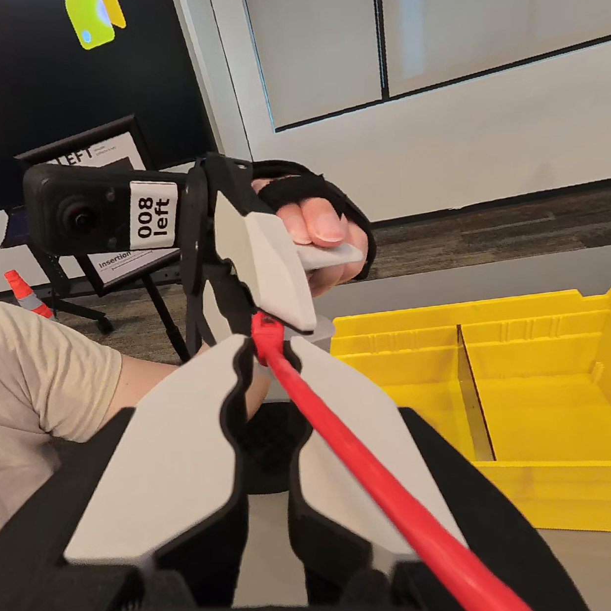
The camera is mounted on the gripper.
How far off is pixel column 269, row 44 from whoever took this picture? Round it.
~260 cm
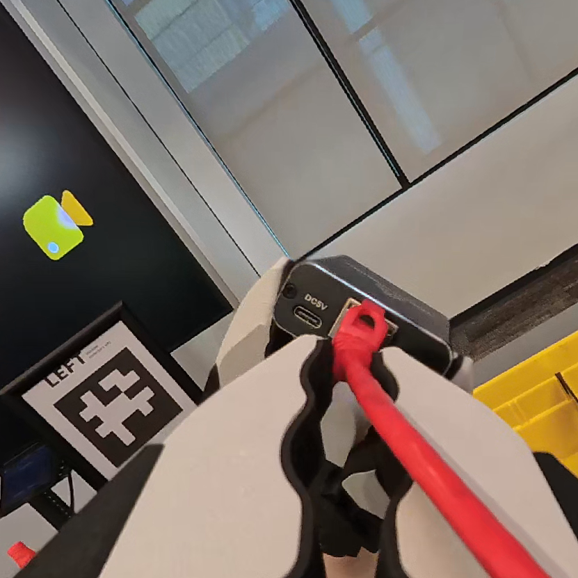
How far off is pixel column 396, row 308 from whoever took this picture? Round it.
~17 cm
